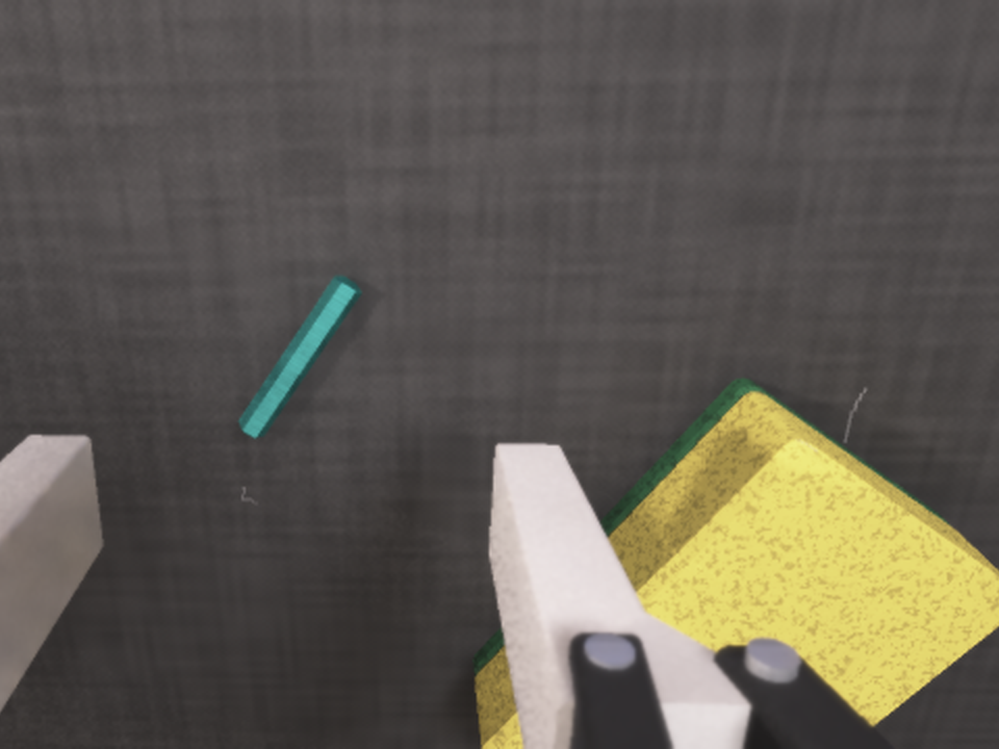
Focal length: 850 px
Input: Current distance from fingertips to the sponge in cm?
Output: 9.7
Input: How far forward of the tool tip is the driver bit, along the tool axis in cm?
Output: 4.8
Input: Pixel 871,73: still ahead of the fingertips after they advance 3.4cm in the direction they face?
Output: yes
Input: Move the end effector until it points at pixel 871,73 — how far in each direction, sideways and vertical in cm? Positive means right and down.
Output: (+10.3, -6.2)
